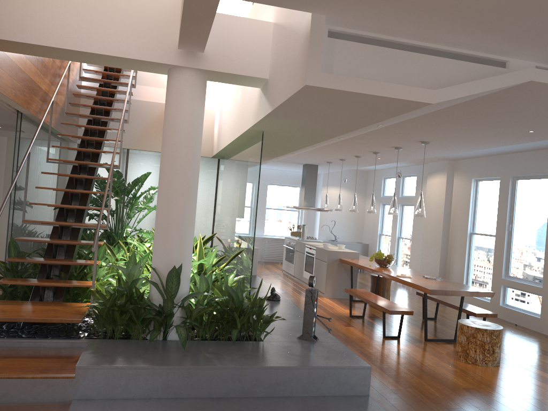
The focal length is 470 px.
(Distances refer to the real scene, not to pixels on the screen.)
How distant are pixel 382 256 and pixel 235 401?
4.64 m

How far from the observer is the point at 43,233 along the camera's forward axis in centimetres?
637

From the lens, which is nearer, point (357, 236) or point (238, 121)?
point (238, 121)

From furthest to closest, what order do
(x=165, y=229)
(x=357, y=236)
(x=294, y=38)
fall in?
(x=357, y=236), (x=165, y=229), (x=294, y=38)

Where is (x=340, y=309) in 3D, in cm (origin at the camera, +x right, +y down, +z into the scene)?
(104, 162, 745)

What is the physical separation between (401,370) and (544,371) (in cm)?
166

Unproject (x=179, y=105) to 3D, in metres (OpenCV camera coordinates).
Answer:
(-0.76, -0.81, 3.84)

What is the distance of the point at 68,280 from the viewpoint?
430 centimetres

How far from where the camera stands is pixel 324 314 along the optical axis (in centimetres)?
693

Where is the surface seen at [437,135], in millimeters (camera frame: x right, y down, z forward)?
(1962, -838, 5695)

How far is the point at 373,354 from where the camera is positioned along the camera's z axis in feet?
17.0

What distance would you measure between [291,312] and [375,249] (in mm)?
7526

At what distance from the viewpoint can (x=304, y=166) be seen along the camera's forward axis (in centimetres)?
1065

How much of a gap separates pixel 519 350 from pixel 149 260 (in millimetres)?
4692

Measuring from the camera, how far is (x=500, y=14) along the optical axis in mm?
2698

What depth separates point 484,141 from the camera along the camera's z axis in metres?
5.84

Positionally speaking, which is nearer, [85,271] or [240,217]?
[85,271]

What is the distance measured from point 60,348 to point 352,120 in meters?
2.88

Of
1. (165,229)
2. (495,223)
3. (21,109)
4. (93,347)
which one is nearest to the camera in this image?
(93,347)

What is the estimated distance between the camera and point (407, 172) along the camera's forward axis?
36.3 feet

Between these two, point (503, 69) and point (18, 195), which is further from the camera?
point (18, 195)

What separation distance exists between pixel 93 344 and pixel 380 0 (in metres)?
3.06

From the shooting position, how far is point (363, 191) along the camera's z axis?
13115 mm
